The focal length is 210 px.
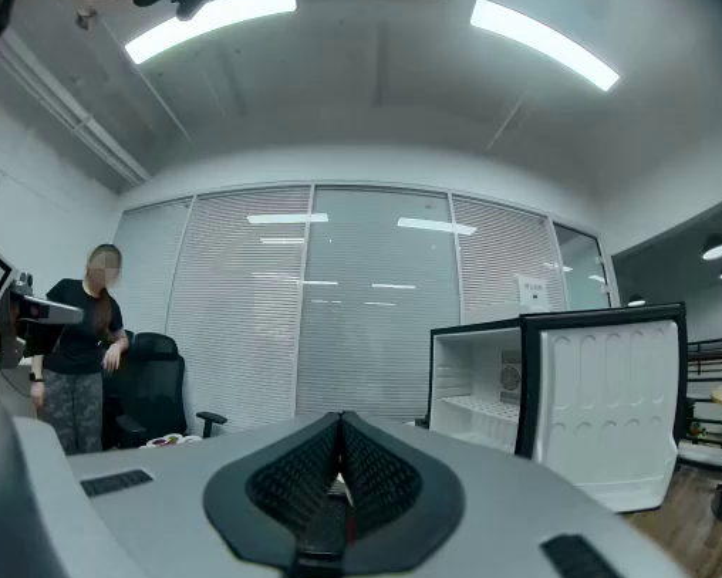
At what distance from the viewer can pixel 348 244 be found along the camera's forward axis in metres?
1.516

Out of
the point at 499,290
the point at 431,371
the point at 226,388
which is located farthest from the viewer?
the point at 499,290

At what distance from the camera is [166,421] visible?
93.9 centimetres

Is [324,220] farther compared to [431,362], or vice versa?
[324,220]

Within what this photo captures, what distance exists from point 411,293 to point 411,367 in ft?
1.604

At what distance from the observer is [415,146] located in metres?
1.790

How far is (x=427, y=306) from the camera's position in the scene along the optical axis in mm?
1426

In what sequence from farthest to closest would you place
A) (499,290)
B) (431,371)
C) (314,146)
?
1. (314,146)
2. (499,290)
3. (431,371)

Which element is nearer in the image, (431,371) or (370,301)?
(431,371)

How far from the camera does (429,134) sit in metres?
1.856

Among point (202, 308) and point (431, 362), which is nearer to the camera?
point (431, 362)

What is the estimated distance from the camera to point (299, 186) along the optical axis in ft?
5.325

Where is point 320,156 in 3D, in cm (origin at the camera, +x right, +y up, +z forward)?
(-33.5, 115.4, 171.9)

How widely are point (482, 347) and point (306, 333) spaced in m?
1.012

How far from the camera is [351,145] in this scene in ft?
5.801

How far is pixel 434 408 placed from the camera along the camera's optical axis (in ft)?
2.357

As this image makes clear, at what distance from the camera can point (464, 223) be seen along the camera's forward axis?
5.306 feet

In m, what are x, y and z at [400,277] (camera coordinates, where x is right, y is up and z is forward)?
(0.267, 0.079, 1.470)

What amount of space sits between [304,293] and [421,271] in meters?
0.813

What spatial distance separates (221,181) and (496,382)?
239.6cm

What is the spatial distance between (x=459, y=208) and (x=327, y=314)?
1.347 meters

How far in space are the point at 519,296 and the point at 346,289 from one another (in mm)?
1313

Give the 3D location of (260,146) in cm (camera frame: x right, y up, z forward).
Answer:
(-91.8, 136.7, 174.5)
